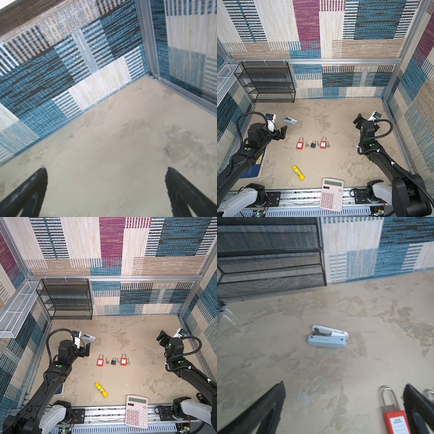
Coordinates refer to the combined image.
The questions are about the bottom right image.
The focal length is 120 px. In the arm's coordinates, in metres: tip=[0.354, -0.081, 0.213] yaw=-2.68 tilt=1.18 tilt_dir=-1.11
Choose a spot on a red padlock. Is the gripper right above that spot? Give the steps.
Red padlock: at (396, 420)
Where the gripper would land: (342, 418)
Gap right in the image ≈ 0.099 m
Gap up in the image ≈ -0.005 m
Image right, in the arm's axes = (cos(yaw), sin(yaw)) = (cos(-2.68), sin(-2.68)) = (-0.895, -0.445)
Image up, in the arm's axes = (-sin(yaw), cos(yaw)) = (0.445, -0.895)
Move = gap right × image right + gap up × image up = 0.099 × (-0.895, -0.445) + (-0.005) × (0.445, -0.895) = (-0.091, -0.040) m
Target = tip + move = (0.354, -0.081) + (-0.091, -0.040) = (0.263, -0.121) m
Length of the move = √((-0.091)² + (-0.040)²) = 0.099 m
Lined up (within 0.02 m)? 0.099 ≥ 0.02, so no
